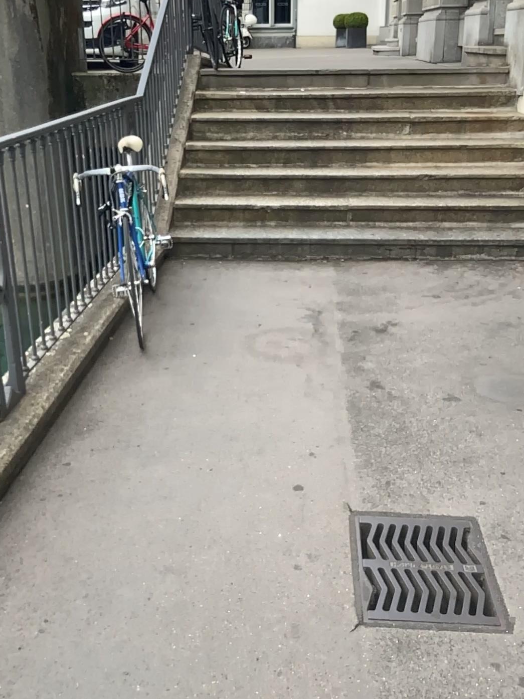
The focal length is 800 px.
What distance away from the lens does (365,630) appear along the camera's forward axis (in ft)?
7.20

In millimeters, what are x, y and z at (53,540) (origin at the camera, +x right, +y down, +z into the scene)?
(-664, 609, 2555)

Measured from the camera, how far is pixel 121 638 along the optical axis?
2152mm

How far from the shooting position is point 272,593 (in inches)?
91.9

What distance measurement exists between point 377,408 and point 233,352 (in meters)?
0.90

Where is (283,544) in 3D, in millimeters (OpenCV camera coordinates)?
(67, 618, 2553)

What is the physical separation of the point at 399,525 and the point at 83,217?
243 cm

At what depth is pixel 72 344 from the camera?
372 centimetres

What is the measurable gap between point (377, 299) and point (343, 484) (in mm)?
2144

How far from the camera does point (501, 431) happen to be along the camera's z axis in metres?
3.26

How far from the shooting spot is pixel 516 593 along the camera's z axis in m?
2.33

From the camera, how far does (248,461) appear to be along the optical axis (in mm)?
3037

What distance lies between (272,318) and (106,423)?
1.49 meters

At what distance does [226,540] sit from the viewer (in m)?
2.57

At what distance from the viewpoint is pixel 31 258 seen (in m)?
3.36

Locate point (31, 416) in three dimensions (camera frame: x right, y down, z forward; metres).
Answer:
(-0.89, 0.26, 3.08)

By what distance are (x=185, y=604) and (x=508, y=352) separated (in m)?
2.38
